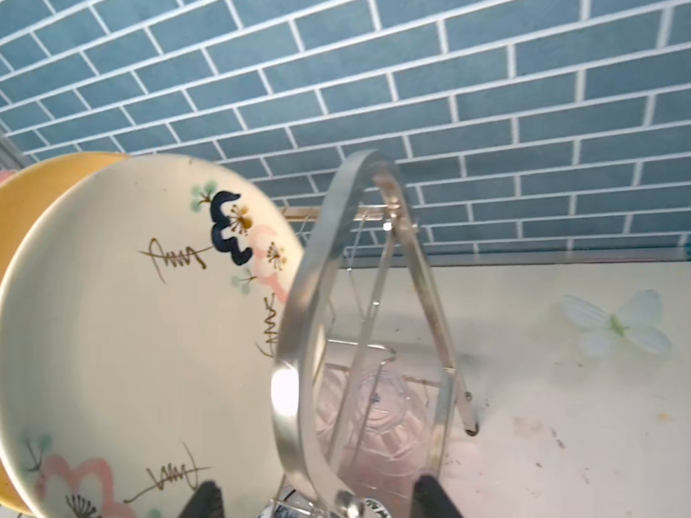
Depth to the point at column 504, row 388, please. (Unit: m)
0.539 metres or so.
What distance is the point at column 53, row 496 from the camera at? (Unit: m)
Roughly 0.169 metres from the viewpoint.
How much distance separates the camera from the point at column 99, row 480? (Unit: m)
It's about 0.190 metres away.
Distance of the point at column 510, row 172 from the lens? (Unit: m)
The camera is 0.566 metres from the point at column 510, row 172.
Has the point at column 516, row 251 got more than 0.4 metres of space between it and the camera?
Yes
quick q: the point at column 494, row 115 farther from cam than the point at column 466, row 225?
No
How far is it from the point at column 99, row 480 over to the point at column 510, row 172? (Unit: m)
Somewhere around 0.534 metres.
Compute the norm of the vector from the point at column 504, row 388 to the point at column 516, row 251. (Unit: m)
Around 0.214 metres, point to point.
